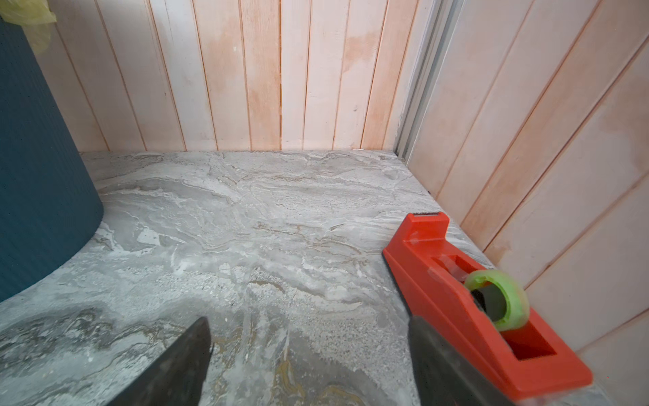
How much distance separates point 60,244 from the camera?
0.213 meters

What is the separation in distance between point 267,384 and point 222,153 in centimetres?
37.5

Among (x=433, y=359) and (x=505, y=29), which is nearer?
(x=433, y=359)

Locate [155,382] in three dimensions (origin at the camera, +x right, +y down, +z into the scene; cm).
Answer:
(-4.7, 4.7, 6.1)

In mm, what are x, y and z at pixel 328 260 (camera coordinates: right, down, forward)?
(3, 63, 272)

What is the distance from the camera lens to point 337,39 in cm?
41.3

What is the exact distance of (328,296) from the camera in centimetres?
23.8

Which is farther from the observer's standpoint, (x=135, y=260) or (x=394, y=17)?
(x=394, y=17)

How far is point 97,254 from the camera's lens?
23.7 centimetres

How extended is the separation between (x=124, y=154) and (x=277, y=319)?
16.45 inches

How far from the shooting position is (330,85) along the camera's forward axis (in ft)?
1.495

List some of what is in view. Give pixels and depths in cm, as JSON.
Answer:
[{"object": "tape dispenser", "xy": [452, 299], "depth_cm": 18.3}]

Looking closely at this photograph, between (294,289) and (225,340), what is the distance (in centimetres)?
7.5

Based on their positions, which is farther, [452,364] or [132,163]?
[132,163]

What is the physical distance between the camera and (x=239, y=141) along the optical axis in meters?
0.479

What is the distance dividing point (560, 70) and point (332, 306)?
1.163 feet

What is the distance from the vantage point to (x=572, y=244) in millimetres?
279

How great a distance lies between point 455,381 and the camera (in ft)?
0.226
